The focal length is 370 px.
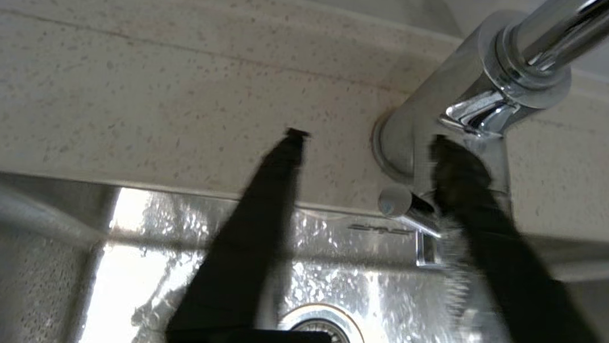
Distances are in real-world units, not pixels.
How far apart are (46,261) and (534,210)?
36.4cm

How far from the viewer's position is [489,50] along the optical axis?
5.55 inches

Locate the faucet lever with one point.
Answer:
(404, 206)

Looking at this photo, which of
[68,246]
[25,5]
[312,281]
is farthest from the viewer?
[312,281]

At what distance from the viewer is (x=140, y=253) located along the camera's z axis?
1.220ft

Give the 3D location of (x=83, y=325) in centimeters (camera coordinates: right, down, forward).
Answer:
(-20.2, 14.1, 35.0)

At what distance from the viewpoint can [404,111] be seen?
0.682 feet

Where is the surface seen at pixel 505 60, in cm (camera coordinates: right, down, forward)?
(7.7, -4.2, 13.6)

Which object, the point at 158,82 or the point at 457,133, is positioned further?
the point at 158,82

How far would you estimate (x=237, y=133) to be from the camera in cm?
21.9

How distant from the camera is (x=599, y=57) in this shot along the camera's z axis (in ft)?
0.754

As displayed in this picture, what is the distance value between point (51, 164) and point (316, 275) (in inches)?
11.25

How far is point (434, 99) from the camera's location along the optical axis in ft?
0.569

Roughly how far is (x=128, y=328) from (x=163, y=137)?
243 millimetres

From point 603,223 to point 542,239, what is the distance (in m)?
0.052

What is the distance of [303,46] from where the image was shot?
0.216 metres

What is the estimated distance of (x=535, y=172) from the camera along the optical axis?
0.857 ft

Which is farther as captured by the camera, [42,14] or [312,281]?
[312,281]
